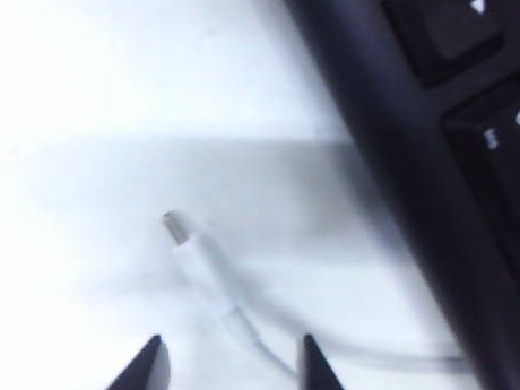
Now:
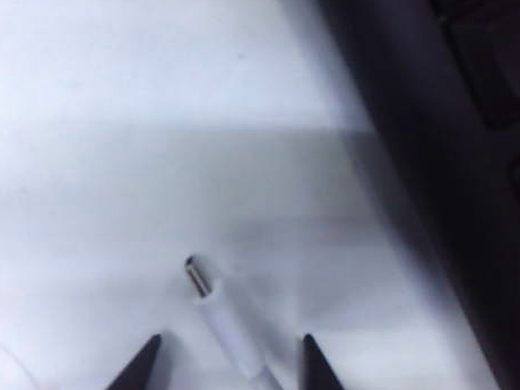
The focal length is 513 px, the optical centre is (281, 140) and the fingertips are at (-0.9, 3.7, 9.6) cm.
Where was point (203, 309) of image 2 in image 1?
[179, 255]
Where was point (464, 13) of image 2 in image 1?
out of view
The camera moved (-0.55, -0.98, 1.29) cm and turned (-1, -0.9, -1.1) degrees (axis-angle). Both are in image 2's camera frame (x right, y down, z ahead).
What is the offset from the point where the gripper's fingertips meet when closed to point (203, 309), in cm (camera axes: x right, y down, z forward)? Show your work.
Match in image 1: (179, 255)
Lens distortion: small
Without the rotation = (179, 255) rotated by (1, 0.9, 1.1) degrees = (186, 243)
Disparity in y = 243 − 309 = -66 px
Pixels from centre = 243 − 140 = 103 px
Depth = (focal length × move down − pixels from centre × move ahead) / disparity = (513 × (-0.98) − 103 × 1.29) / (-66) = (-502.74 − 132.87) / (-66) = -635.61 / (-66) = 9.6 cm
Right of the camera = (x − centre x) × depth / focal length = (203 − 281) × 9.6 / 513 = -1.5 cm
Down from the camera = (y − centre y) × depth / focal length = (309 − 140) × 9.6 / 513 = 3.2 cm
From the fingertips = (right, down, depth) − fingertips = (-1.5, 3.2, 9.6) − (-0.9, 3.7, 9.6) = (-0.6, -0.5, 0.0) cm
Between the fingers? yes
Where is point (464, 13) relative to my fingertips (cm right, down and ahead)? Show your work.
Match in image 1: out of view, so can't triangulate
Depth ≈ 8.3 cm
Right of the camera = (x − centre x) × depth / focal length = (464 − 281) × 8.3 / 513 = 3.0 cm
Down from the camera = (y − centre y) × depth / focal length = (13 − 140) × 8.3 / 513 = -2.1 cm
From the fingertips = (right, down, depth) − fingertips = (3.0, -2.1, 8.3) − (-0.9, 3.7, 9.6) = (3.9, -5.8, -1.3) cm
Between the fingers? no
